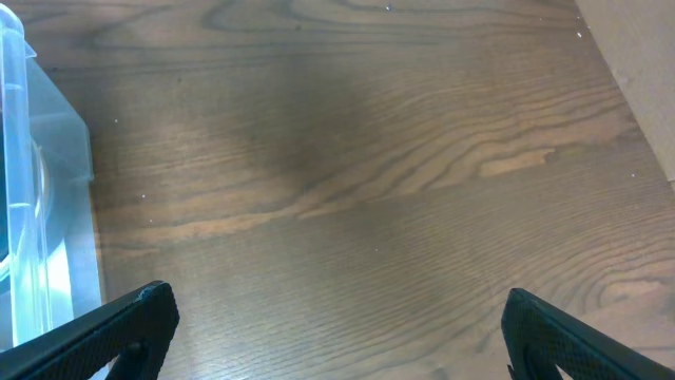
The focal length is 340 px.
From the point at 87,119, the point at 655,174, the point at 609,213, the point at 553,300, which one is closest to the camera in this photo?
the point at 87,119

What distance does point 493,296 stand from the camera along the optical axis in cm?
37.2

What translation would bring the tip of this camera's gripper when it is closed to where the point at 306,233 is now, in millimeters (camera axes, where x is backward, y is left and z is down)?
(-262, 29, 12)

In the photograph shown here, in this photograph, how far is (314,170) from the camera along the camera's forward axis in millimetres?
378

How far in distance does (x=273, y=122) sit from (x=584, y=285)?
40.5 centimetres

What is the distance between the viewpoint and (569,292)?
0.388 m

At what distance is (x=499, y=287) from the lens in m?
0.376

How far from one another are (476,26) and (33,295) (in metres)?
0.550

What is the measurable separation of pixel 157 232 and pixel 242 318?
0.117m

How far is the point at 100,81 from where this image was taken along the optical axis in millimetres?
365

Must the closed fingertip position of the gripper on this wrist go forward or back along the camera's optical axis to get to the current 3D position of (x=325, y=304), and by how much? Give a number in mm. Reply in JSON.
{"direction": "forward", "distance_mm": 246}

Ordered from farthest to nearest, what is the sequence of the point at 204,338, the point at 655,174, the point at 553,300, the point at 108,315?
the point at 655,174
the point at 553,300
the point at 204,338
the point at 108,315

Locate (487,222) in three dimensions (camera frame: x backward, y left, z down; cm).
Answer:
(-39.6, -17.8, 3.9)

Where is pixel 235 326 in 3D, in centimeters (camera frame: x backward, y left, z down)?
(-32.1, 9.3, 13.0)

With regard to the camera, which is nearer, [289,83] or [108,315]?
[108,315]

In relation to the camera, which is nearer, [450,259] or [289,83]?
[450,259]

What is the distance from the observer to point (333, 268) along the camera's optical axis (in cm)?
35.1

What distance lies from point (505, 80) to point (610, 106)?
163 mm

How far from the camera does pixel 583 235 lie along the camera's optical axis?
41.3 cm

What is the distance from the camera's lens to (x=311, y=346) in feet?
1.074

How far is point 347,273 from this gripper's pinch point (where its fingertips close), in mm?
263

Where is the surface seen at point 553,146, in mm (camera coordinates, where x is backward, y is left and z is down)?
(-444, -286, -55)

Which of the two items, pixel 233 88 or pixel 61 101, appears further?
pixel 233 88

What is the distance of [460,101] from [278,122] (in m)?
0.233

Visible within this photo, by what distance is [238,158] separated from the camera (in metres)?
0.367

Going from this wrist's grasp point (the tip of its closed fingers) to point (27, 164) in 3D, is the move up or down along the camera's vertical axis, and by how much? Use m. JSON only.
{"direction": "up", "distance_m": 0.050}

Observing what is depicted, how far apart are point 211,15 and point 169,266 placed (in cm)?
29.7
